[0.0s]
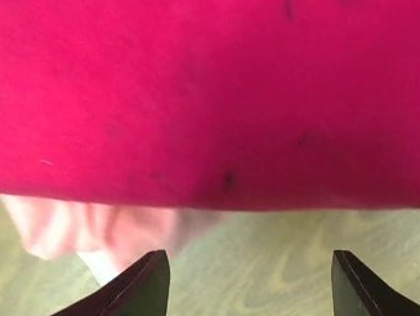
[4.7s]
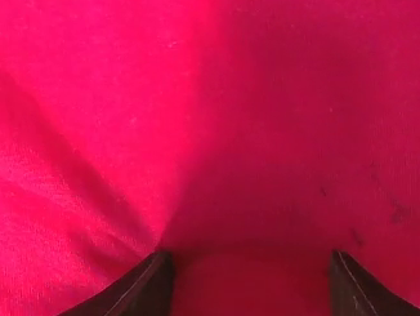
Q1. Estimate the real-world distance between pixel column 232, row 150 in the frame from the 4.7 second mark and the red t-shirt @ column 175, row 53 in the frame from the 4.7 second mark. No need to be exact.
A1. 3cm

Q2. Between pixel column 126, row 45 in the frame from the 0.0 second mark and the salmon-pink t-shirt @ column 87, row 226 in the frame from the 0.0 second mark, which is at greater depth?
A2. The salmon-pink t-shirt @ column 87, row 226 in the frame from the 0.0 second mark

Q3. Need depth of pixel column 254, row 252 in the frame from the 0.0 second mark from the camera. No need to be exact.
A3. 23cm

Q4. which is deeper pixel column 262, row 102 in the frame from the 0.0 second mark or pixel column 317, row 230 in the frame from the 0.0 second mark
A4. Pixel column 317, row 230 in the frame from the 0.0 second mark

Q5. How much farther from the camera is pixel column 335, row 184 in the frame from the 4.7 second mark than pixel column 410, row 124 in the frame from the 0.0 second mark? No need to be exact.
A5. 3cm

